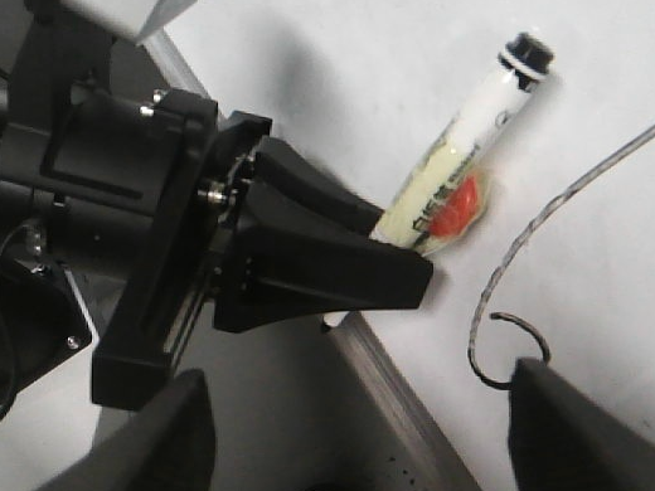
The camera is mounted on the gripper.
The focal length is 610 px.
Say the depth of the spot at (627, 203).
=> About 185 mm
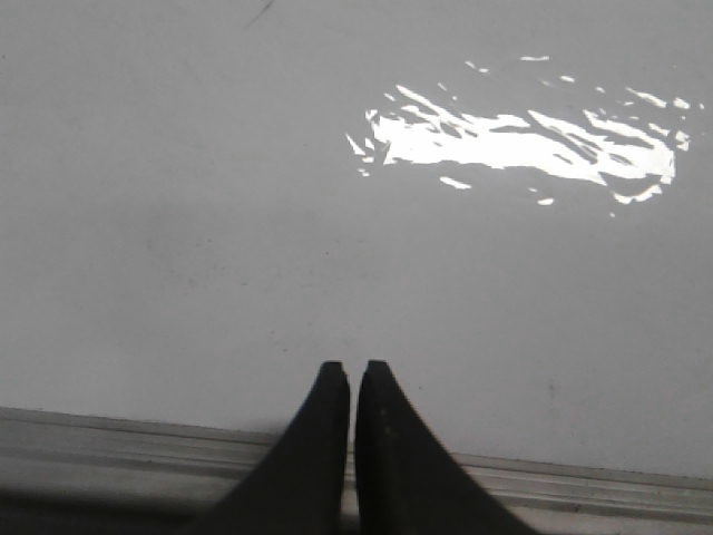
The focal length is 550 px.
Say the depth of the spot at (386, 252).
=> About 157 mm
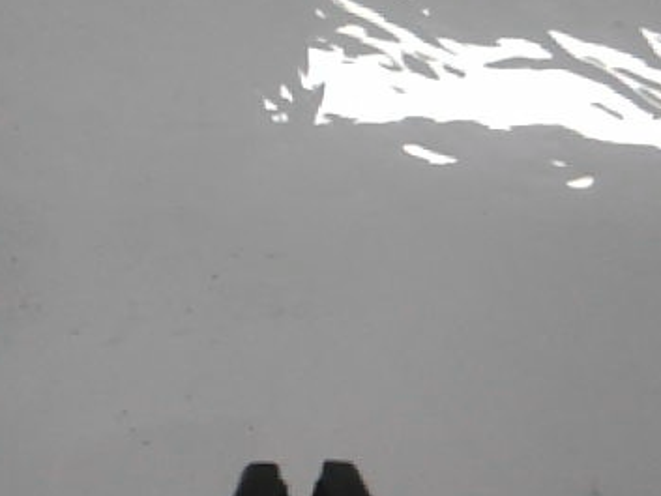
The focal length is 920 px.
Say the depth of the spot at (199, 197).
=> About 157 mm
